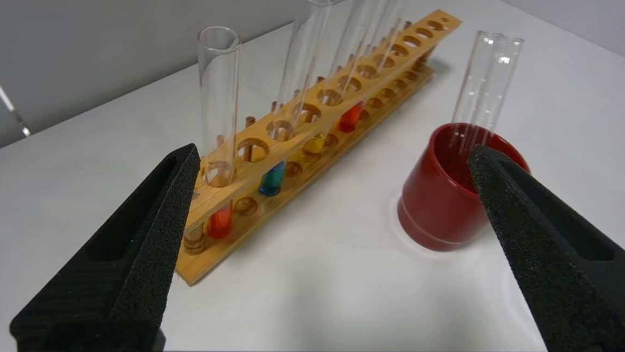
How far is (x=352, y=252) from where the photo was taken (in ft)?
1.001

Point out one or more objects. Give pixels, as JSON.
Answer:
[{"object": "red tube", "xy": [218, 219]}, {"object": "yellow-liquid tube", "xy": [314, 143]}, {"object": "blue tube", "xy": [271, 179]}]

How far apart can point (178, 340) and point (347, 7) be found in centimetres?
54.1

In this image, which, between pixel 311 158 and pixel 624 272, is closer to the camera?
pixel 624 272

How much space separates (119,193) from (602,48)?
0.835 meters

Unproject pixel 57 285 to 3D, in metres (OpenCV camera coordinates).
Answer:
(-0.050, 0.022, 0.068)

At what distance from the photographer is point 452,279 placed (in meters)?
0.307

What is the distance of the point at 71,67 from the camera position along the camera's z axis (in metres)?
0.317

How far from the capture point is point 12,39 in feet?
0.883

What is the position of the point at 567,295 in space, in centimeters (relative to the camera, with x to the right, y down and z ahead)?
(5.6, 2.6, 7.7)

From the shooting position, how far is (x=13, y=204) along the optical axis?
27.6cm

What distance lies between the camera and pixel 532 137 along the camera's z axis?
17.66 inches

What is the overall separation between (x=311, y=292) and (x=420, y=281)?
9.5cm

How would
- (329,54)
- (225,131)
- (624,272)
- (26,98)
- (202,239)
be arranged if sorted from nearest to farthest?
(624,272) → (225,131) → (202,239) → (26,98) → (329,54)

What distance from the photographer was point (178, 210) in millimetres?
101

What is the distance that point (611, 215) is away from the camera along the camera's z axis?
0.388 meters

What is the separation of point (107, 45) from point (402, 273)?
34.9 cm

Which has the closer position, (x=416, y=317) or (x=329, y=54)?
(x=416, y=317)
